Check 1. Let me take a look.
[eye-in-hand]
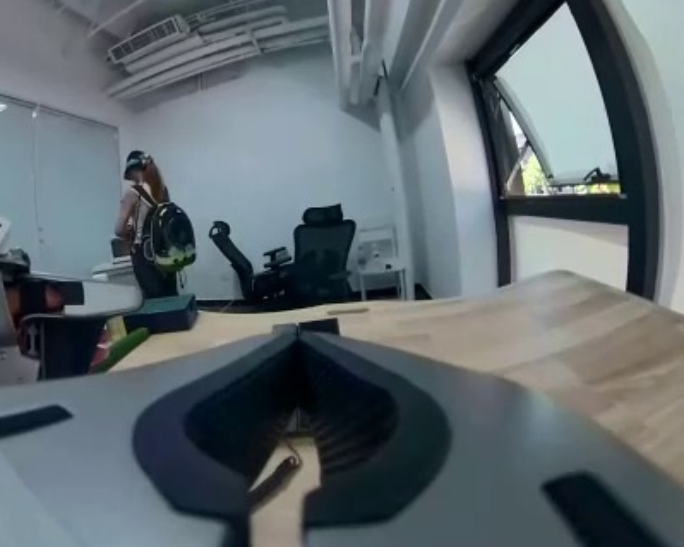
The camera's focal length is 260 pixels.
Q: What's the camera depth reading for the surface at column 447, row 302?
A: Roughly 0.70 m.
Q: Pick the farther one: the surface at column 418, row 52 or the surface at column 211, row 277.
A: The surface at column 211, row 277 lies farther out.
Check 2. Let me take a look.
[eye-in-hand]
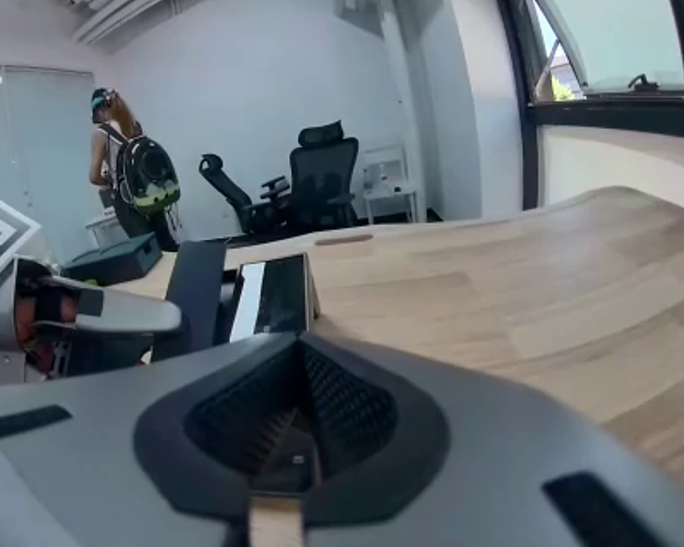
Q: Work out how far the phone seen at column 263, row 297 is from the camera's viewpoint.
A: 0.22 m or so.
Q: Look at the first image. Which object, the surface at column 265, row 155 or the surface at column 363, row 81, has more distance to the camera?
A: It's the surface at column 265, row 155.
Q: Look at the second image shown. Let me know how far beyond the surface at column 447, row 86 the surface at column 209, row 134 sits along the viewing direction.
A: It's 0.78 m farther away.
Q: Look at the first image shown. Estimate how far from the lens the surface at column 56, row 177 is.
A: The surface at column 56, row 177 sits about 1.39 m away.
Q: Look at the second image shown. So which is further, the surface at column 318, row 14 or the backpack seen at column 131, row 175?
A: I'd go with the surface at column 318, row 14.
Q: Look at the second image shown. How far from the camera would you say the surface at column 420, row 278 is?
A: 0.35 m, roughly.
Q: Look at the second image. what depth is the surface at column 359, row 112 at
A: Roughly 1.90 m.
